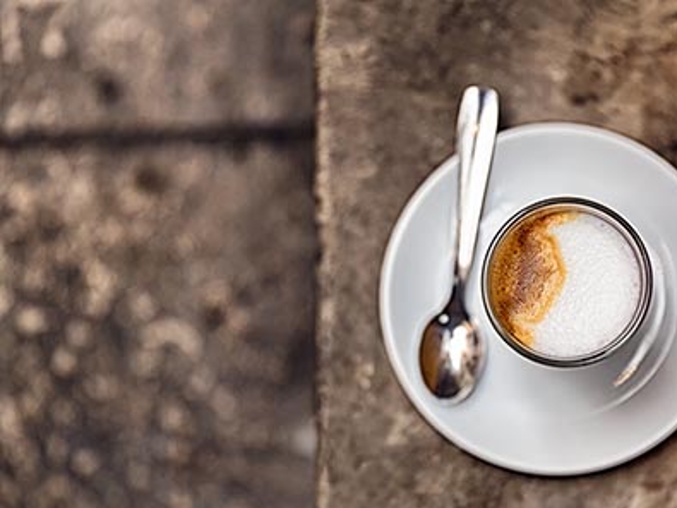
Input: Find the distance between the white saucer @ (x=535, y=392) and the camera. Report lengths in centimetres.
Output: 67.5
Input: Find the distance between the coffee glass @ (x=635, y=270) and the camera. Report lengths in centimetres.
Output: 63.3
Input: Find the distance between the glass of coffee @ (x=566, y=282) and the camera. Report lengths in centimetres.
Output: 63.0
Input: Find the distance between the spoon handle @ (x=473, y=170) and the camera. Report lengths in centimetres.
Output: 67.0
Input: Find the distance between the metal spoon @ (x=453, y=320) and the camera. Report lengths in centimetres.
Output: 67.0
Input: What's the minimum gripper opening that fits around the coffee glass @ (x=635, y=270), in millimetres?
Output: 61
